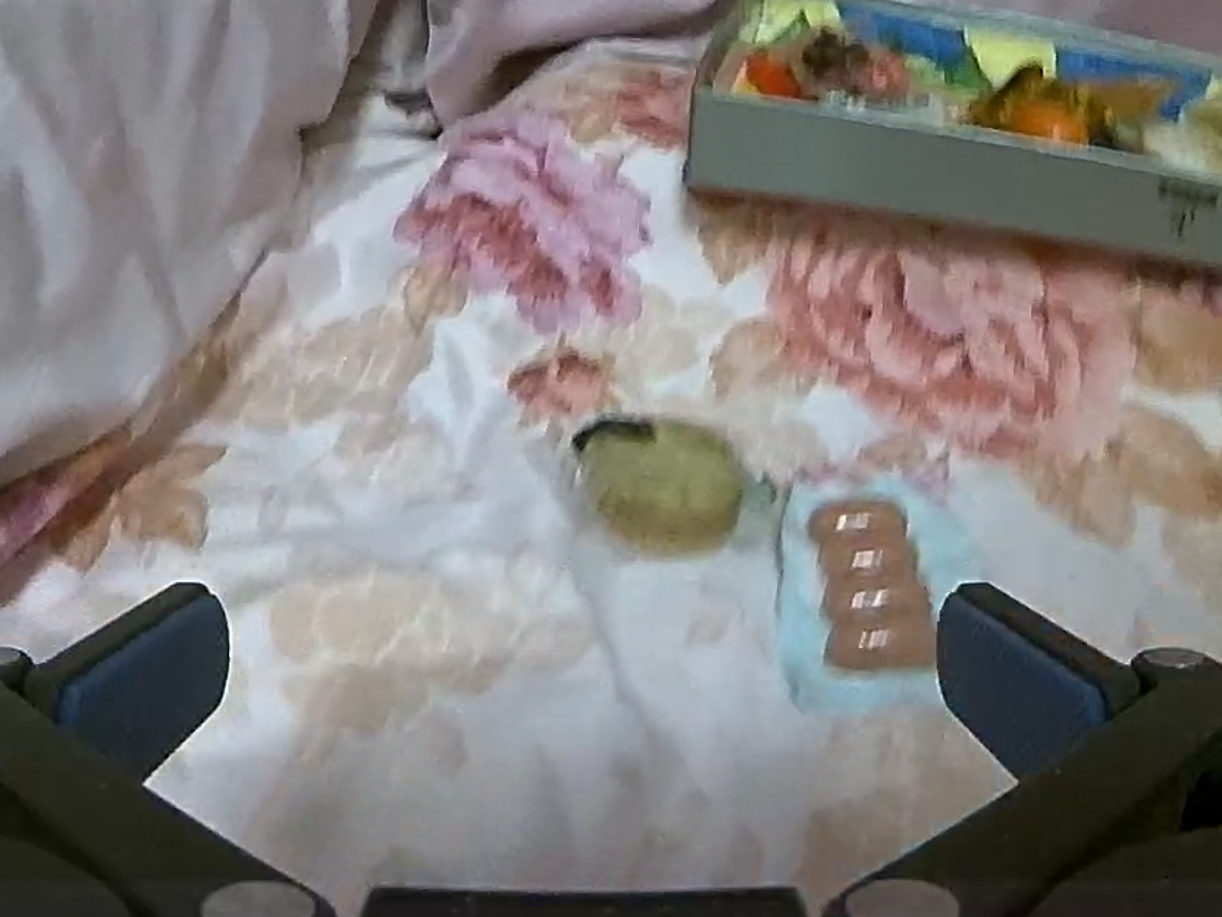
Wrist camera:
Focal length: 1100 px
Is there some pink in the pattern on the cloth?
Yes, there is pink.

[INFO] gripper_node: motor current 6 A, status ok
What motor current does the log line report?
The log line reports a motor current of 6 A.

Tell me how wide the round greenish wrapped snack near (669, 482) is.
I'd say 52 mm.

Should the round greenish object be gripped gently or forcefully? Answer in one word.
Gently

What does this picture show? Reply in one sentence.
An open gripper is above a floral cloth holding a round greenish object and a pale blue pack of brown pieces, with a grey box of colourful items behind them.

